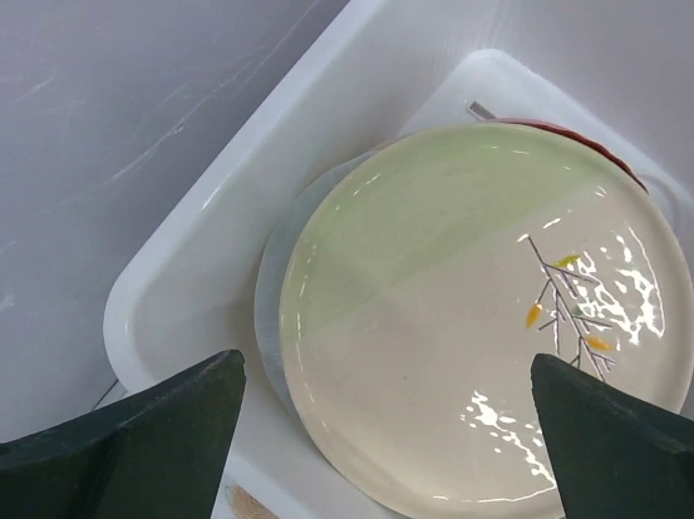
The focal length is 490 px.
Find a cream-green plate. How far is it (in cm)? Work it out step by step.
Position in the image: (490, 326)
Opposite edges: (322, 452), (634, 174)
Apparent size = sqrt((634 - 322)**2 + (452 - 174)**2) = 418 px
Real size ~ 21.0 cm
Distance from the camera = focal length * real size / apparent size = 490 * 21.0 / 418 = 24.6 cm
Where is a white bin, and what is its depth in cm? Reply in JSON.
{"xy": [208, 245], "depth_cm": 23.5}
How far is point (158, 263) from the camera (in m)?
0.213
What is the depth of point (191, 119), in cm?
25.6
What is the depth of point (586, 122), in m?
0.376
